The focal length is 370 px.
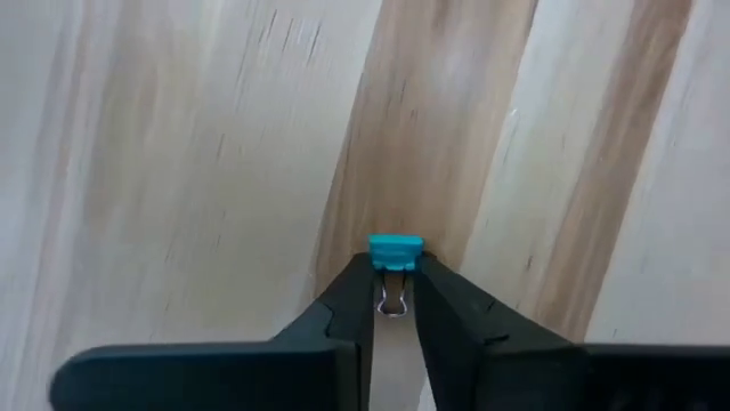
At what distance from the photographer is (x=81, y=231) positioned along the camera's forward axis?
11.0 centimetres

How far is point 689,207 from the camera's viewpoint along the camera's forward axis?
0.114 metres

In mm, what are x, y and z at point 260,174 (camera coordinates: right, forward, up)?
(-32, 110, 10)

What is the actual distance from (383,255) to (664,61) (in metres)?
0.104

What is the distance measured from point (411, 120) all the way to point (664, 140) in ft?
0.258

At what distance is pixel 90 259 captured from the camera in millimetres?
110

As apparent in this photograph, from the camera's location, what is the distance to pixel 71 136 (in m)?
0.108

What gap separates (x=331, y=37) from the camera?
10.8cm

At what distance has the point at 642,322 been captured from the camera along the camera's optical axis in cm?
11.6

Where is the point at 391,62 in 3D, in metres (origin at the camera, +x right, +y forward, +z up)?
(0.007, 0.109, 0.043)

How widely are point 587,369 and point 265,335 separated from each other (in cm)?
9.7

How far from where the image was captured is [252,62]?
10.8 centimetres

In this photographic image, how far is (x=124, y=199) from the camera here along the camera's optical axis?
11.0 cm

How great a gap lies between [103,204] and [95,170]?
1.0cm

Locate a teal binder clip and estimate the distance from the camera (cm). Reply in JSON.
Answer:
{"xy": [395, 250], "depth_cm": 10.4}
